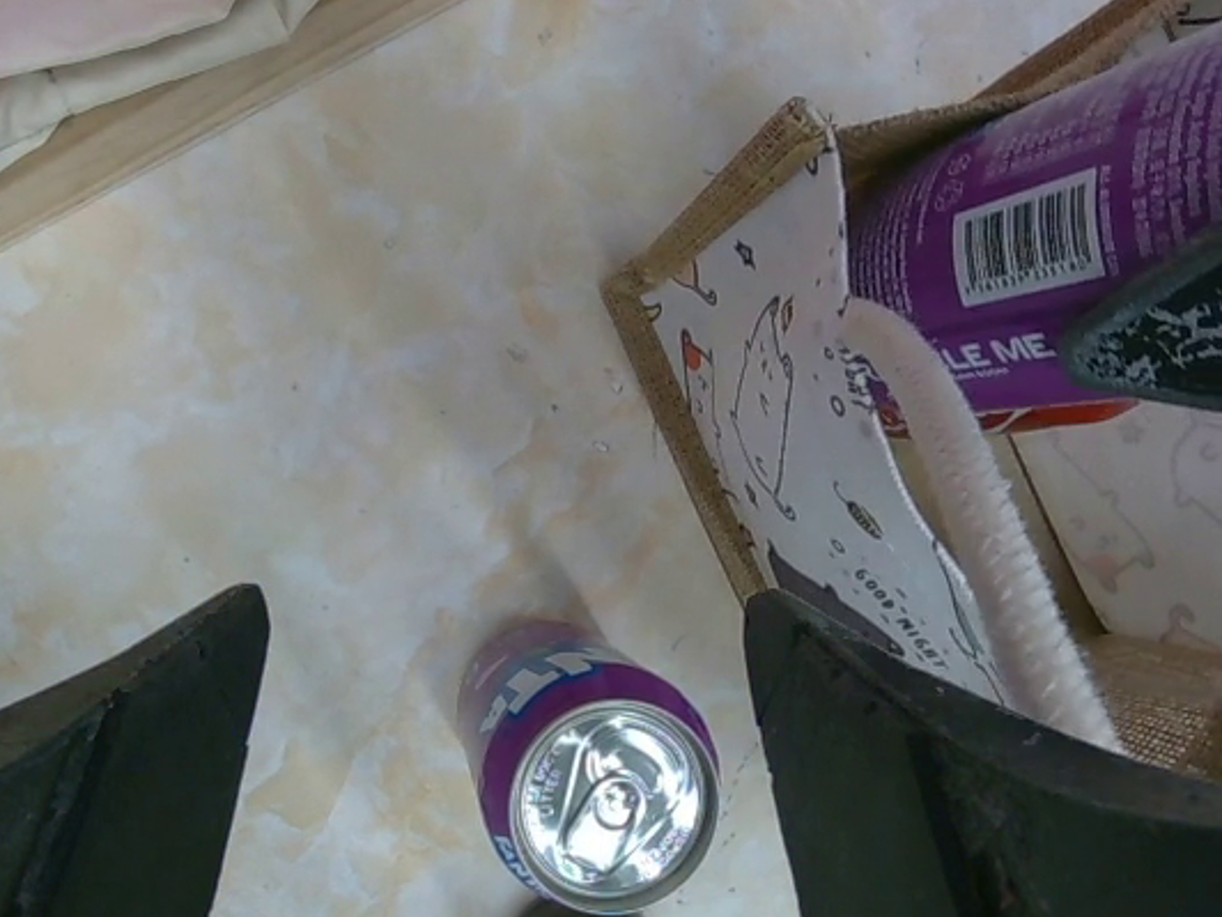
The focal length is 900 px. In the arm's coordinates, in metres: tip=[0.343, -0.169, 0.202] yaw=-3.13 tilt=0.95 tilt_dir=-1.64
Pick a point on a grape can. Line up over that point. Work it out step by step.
Grape can: pixel (593, 761)
Going straight down, the gripper lands at: (460, 586)
Error right in the picture ~ 0.029 m
Error up in the picture ~ -0.041 m
Picture right, in the arm's axes = (cos(yaw), sin(yaw)) = (cos(-3.13), sin(-3.13)) = (-1.000, -0.012)
Picture up, in the arm's axes = (-sin(yaw), cos(yaw)) = (0.012, -1.000)
Move = error right * picture right + error up * picture up = 0.029 * (-1.000, -0.012) + (-0.041) * (0.012, -1.000) = (-0.029, 0.041) m
Target = tip + move = (0.343, -0.169) + (-0.029, 0.041) = (0.314, -0.128) m
Length of the move = sqrt((-0.029)**2 + 0.041**2) = 0.050 m
Lined up before moving (within 0.02 m)? 0.050 >= 0.02, so no
